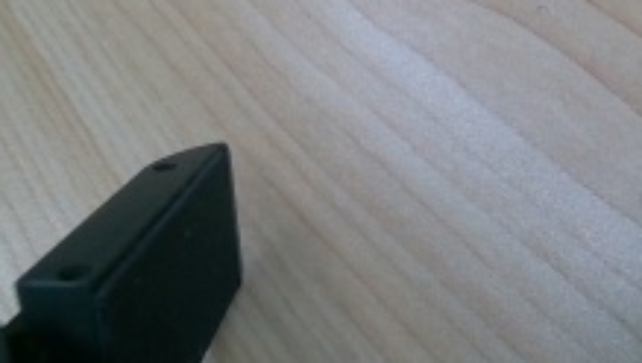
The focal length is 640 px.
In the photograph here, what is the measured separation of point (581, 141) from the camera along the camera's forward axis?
107mm

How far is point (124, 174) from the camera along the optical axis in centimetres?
11.7

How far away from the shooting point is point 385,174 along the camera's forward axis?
110mm

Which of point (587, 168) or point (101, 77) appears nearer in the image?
point (587, 168)

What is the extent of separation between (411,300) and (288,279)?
0.065ft

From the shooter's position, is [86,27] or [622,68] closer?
[622,68]

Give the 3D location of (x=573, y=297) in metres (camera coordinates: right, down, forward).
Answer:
(0.039, 0.018, 0.096)

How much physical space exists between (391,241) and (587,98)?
0.147ft

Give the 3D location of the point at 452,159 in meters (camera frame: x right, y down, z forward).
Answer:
(0.023, -0.004, 0.109)

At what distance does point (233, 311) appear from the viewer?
105mm

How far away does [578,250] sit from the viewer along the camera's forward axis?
0.325 ft

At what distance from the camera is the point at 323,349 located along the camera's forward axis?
9.9 cm

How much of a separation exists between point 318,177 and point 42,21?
0.218ft

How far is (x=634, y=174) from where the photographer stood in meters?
0.103

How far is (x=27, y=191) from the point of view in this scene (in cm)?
11.8

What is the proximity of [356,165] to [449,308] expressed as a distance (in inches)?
1.15

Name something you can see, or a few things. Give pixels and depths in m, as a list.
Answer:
- bare desk [470, 1]: 0.123 m
